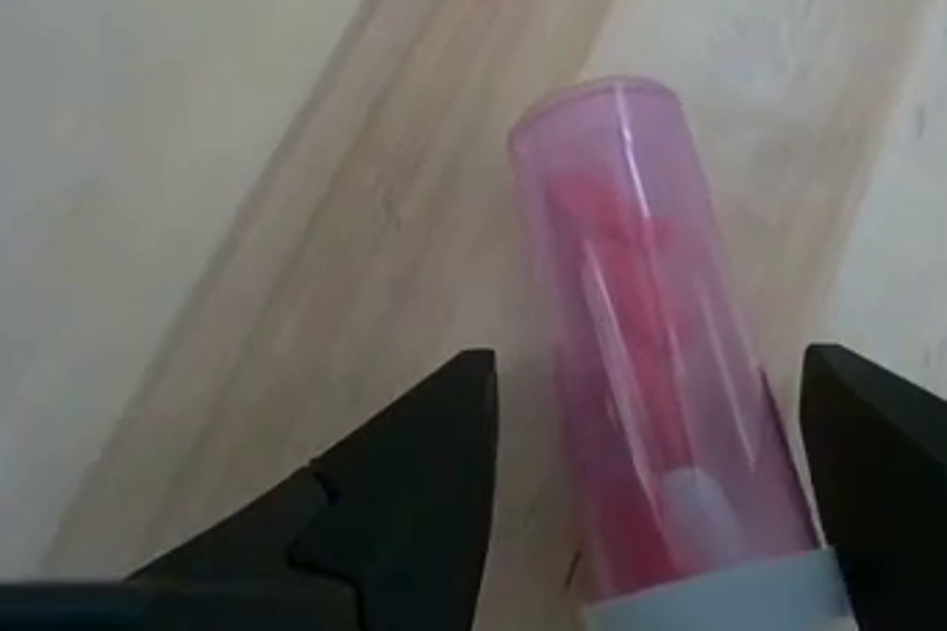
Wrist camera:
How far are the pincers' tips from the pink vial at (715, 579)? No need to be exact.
1 inch
